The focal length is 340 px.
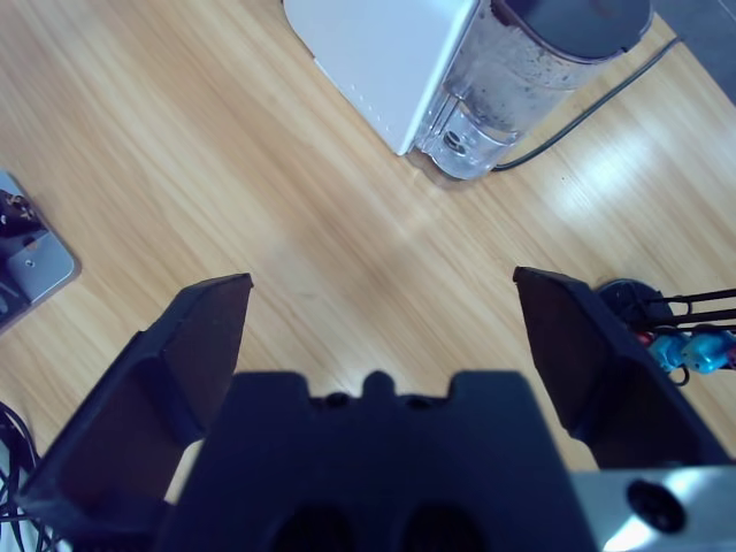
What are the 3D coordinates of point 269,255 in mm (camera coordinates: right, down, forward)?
(-94, -32, 295)

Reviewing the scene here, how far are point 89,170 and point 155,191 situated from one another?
0.056 meters

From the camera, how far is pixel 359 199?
0.317 meters

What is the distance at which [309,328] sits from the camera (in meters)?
0.292

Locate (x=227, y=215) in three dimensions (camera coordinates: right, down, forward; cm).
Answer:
(-13.0, -6.6, 29.4)

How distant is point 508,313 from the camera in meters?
0.326

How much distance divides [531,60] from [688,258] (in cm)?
33.5

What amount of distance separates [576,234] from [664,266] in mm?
109

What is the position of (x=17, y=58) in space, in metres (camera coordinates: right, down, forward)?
(-0.320, -0.209, 0.281)

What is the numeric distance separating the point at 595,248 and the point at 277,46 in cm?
37.3

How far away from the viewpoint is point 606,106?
382mm

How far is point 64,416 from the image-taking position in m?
0.251

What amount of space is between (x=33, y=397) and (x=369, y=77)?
36.0 cm

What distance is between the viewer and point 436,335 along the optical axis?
1.019ft

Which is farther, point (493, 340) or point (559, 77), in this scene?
point (493, 340)

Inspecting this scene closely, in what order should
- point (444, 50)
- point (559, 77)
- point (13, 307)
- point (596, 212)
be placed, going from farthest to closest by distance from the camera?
point (596, 212)
point (13, 307)
point (444, 50)
point (559, 77)

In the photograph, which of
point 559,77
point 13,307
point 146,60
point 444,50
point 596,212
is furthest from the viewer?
point 596,212

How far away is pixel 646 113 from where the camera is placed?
15.40 inches

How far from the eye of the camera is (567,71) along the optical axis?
180mm

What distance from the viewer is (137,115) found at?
0.292m

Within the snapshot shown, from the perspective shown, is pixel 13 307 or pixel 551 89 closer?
pixel 551 89

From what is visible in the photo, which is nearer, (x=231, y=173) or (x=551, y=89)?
(x=551, y=89)

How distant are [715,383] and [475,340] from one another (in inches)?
10.95
